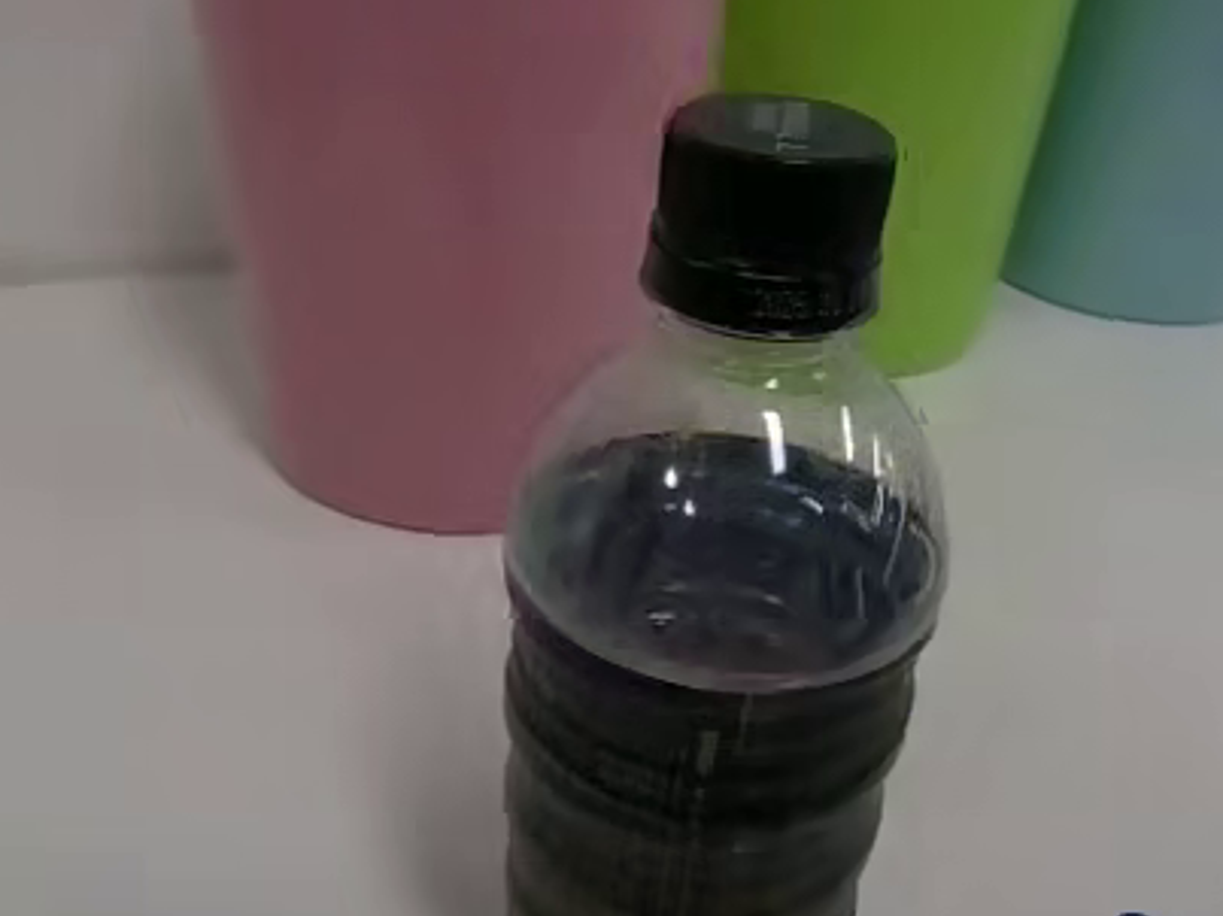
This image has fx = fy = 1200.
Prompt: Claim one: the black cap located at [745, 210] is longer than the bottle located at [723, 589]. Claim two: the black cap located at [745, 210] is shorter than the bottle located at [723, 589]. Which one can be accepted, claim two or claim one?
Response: Claim two

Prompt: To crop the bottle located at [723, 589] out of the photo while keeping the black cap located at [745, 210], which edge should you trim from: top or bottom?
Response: Bottom

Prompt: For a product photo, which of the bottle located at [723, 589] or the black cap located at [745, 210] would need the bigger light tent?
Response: The bottle

